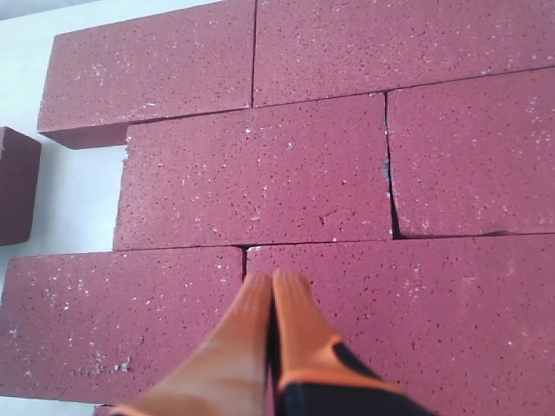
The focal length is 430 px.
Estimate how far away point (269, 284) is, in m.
0.106
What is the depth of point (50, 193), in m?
0.474
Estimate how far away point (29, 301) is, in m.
0.387
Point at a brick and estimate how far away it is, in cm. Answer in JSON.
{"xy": [447, 316], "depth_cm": 28.1}
